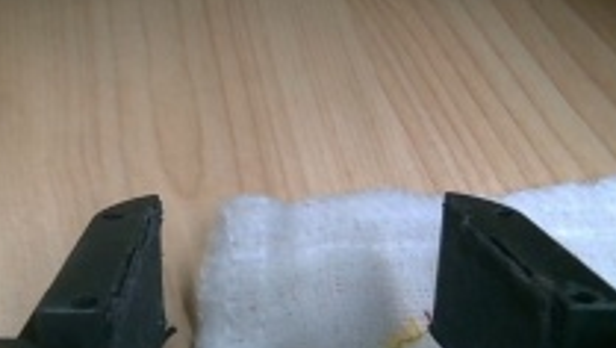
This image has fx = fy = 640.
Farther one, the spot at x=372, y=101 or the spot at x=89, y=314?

the spot at x=372, y=101

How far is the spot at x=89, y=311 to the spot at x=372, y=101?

approx. 9.3 cm

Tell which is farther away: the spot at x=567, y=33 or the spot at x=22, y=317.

the spot at x=567, y=33

